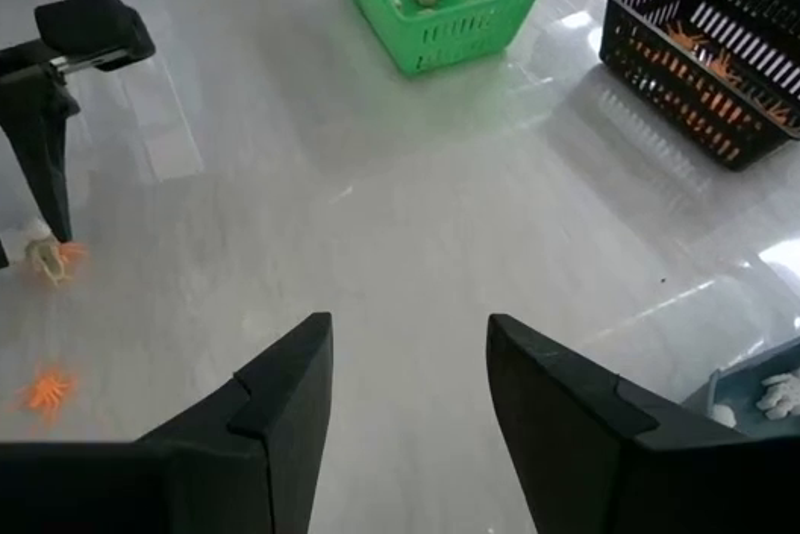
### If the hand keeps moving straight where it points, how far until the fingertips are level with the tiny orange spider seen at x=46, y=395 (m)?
0.111 metres forward.

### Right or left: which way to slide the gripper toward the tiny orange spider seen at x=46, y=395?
Left, I think.

